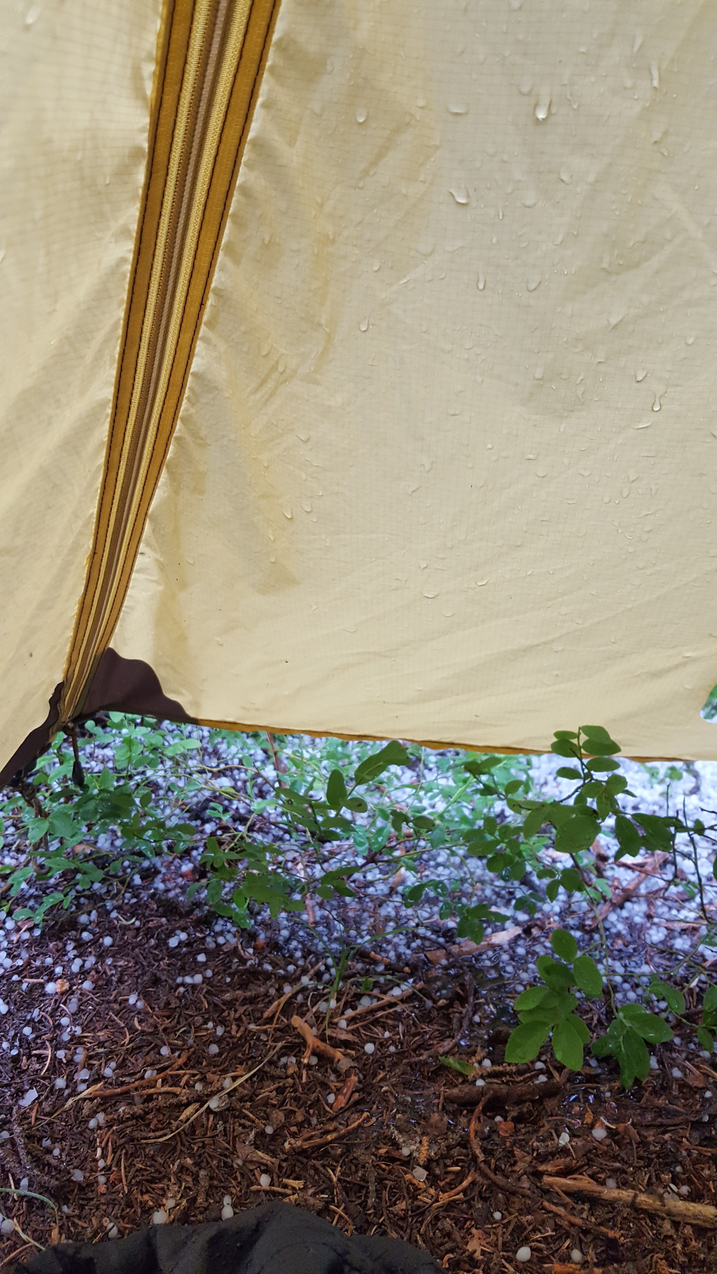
the fallen pine needle @ (208, 1103) range from camera (centimeters) ... 59
width of the brown branch on ground @ (500, 1092) in scene (centimeters) ... 1
depth of the brown fabric patch @ (130, 691) (centimeters) ... 62
the brown branch on ground @ (500, 1092) camera depth (centimeters) ... 58
